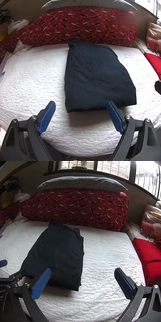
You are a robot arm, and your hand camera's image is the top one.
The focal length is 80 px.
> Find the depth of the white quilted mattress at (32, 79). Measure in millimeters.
About 301 millimeters.
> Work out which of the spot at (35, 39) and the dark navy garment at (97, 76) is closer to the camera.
The dark navy garment at (97, 76).
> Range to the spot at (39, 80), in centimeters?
About 29.6 centimeters.
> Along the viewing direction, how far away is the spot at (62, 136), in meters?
About 0.188 meters.
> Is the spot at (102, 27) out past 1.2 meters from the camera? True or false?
False.
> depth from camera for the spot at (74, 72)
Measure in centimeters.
About 24.6 centimeters.
